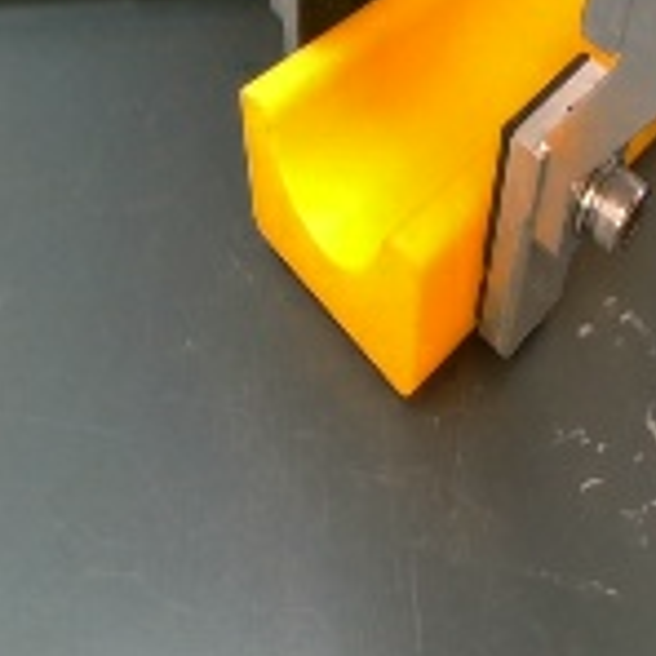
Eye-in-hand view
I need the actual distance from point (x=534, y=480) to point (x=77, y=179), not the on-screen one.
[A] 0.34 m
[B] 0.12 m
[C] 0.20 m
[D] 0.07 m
[B]
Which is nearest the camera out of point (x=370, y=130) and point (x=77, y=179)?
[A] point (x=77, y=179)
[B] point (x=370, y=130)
[B]
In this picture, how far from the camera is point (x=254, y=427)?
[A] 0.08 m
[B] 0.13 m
[B]
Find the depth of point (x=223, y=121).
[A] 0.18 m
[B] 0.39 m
[A]
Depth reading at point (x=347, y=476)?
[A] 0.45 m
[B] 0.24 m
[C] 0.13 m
[C]
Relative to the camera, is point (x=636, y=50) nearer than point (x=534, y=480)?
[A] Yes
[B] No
[A]
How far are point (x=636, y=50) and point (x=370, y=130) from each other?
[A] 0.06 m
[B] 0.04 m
[A]
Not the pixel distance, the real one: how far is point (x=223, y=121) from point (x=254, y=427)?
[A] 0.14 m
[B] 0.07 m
[B]
